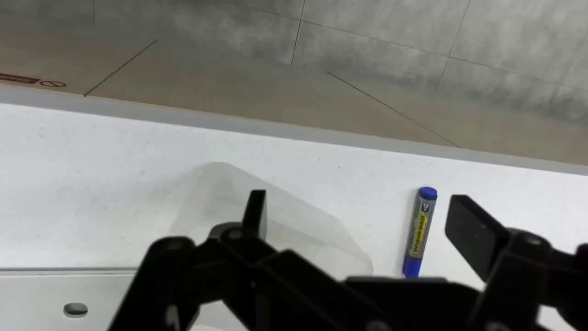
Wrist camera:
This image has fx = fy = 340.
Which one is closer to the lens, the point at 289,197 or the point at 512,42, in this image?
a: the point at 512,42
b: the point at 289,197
b
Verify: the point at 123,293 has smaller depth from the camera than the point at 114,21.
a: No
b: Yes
b
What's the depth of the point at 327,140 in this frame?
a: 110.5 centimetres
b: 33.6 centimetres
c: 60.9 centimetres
b
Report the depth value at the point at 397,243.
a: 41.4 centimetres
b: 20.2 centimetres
a
